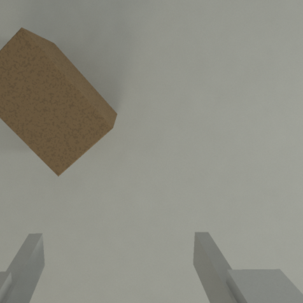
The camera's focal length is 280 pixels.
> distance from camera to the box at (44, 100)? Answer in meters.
0.193 meters
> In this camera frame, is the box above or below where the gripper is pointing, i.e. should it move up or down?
up
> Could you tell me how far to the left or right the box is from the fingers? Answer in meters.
left: 0.051 meters
